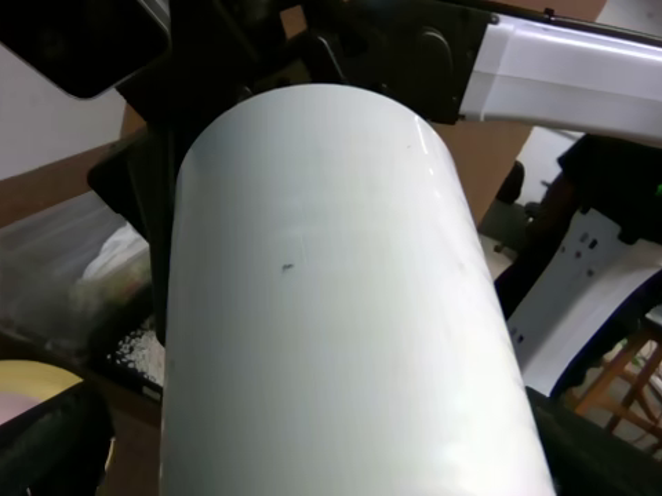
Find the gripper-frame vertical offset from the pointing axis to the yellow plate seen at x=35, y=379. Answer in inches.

Down by 9.4 in

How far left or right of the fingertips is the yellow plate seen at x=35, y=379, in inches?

Left by 10.6 in

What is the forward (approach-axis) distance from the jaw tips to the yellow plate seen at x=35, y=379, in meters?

0.267 m

